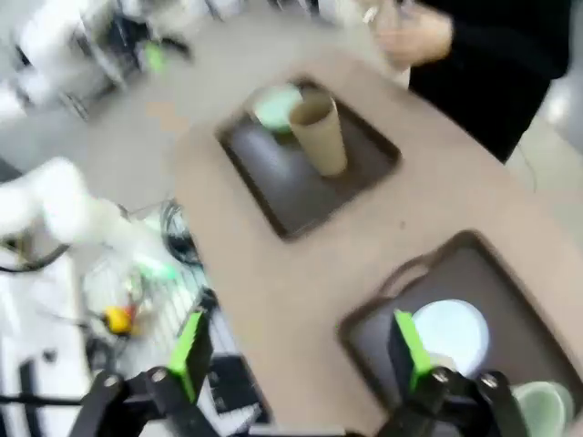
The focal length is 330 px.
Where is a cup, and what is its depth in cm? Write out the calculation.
Pixel: (321, 149)
Edge pixels: (298, 139), (340, 130)
Span in the image = √((340 − 298)² + (139 − 130)²) = 43 px
Actual span ≈ 7.2 cm
Distance from the camera = focal length × actual span / span in the image = 330 × 7.2 / 43 = 55.3 cm
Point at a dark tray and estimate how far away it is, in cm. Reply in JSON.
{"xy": [296, 199], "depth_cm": 64.7}
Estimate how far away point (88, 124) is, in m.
2.98
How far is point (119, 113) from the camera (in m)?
2.79
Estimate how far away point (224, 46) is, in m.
2.66
